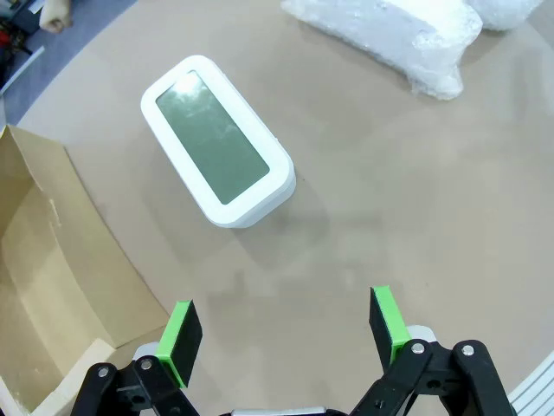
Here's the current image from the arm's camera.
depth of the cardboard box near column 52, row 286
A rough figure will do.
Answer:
Relative to the camera, the cardboard box near column 52, row 286 sits at a depth of 11 inches.
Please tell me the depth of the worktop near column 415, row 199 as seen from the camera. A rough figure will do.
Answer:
In camera coordinates, the worktop near column 415, row 199 has a depth of 9 inches.
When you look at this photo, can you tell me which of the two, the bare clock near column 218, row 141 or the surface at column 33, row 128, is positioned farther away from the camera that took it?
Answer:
Ranking the bare clock near column 218, row 141 and the surface at column 33, row 128 by depth, the farther comes out as the surface at column 33, row 128.
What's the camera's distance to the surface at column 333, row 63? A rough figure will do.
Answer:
The estimated depth of the surface at column 333, row 63 from the camera is 10 inches.
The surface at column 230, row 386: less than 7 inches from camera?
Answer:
no
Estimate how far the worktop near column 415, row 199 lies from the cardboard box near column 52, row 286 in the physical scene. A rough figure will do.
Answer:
Taking depth into account, the cardboard box near column 52, row 286 and the worktop near column 415, row 199 are 15 inches apart.
